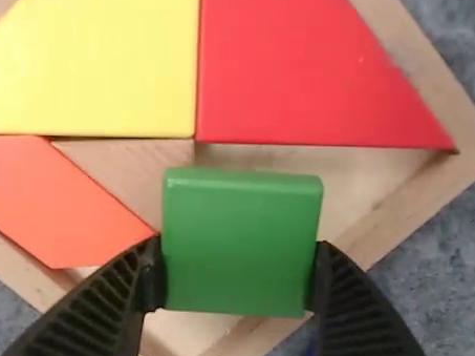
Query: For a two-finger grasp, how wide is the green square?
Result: 36 mm
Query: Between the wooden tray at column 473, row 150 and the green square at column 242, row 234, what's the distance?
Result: 69 mm
